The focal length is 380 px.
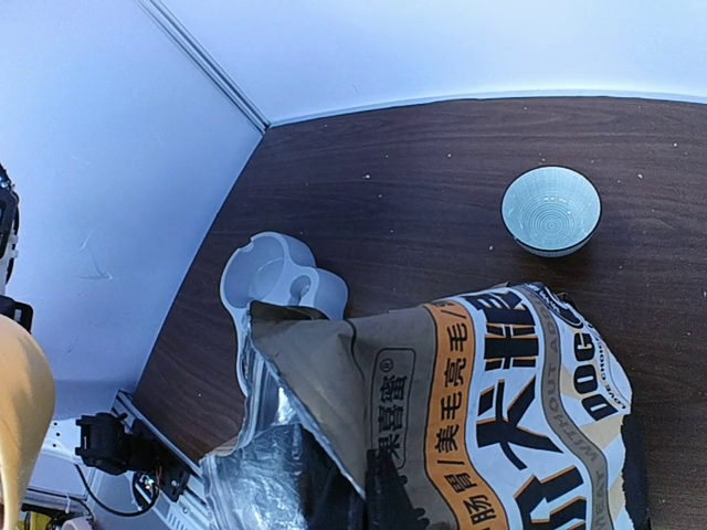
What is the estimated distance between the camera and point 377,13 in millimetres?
523

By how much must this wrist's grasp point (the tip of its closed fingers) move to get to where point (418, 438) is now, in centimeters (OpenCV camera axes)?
(1.8, 0.3, 1.9)

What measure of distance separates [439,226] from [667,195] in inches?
12.20

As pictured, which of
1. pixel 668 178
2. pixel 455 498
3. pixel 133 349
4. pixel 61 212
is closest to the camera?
pixel 455 498

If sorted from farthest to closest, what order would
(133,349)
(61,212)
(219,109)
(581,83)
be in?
(219,109)
(133,349)
(61,212)
(581,83)

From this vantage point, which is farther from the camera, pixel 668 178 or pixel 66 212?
pixel 66 212

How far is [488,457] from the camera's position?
11.7 centimetres

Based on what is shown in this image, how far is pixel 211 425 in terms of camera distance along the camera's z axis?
1.662ft

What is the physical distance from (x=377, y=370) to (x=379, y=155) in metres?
0.551

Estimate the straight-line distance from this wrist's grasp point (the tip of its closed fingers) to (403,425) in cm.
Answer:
2.3

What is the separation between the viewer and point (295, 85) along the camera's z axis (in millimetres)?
743

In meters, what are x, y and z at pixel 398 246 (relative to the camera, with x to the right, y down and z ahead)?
(0.053, -0.021, 0.506)

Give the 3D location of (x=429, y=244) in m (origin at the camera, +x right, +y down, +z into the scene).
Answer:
(0.092, -0.024, 0.485)

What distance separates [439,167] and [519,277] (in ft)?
0.725

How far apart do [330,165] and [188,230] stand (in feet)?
1.205

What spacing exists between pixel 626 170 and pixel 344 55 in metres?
0.519

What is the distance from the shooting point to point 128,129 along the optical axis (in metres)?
0.633

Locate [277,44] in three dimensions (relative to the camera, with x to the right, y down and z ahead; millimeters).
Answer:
(-161, -434, 649)

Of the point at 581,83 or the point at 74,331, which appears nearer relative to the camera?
the point at 581,83

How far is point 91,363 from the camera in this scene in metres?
0.605

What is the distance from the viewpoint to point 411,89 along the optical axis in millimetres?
648

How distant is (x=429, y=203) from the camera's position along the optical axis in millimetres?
518

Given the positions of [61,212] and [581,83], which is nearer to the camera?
[581,83]

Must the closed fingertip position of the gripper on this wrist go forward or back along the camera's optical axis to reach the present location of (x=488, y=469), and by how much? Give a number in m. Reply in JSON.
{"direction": "forward", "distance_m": 0.022}

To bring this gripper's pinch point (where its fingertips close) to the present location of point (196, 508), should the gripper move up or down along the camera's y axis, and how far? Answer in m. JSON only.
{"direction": "down", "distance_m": 0.311}

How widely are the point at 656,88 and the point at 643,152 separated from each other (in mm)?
151

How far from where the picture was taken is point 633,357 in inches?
11.74
